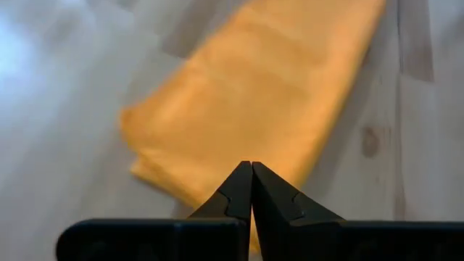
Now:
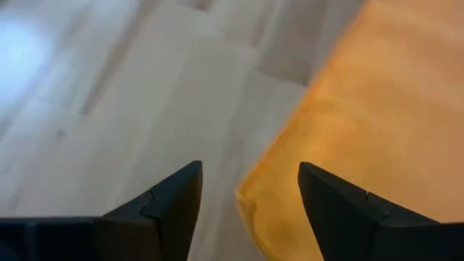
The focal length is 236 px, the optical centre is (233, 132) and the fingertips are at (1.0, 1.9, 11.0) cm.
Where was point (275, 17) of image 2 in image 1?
[178, 15]
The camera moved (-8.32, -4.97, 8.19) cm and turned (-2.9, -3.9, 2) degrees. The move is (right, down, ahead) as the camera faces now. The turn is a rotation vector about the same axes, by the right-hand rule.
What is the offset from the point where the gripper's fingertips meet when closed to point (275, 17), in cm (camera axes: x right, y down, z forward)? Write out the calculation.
Match in image 1: (178, 15)
Lens distortion: small
Corrected for the turn = (178, 15) rotated by (2.9, 3.9, -2) degrees = (189, 3)
Shift in x = 189 - 275 = -86 px
Pixels from centre = 189 - 233 = -44 px
Depth = (focal length * move right - pixels from centre * move ahead) / shift = (236 * (-8.32) - (-44) * 8.19) / (-86) = (-1963.52 - (-360.36)) / (-86) = -1603.16 / (-86) = 18.6 cm
Right of the camera: about 3.4 cm
Down from the camera: about -9.2 cm
Offset = (right, down, depth) - fingertips = (3.4, -9.2, 18.6) - (1.0, 1.9, 11.0) = (2.4, -11.1, 7.6) cm
Between the fingers? no
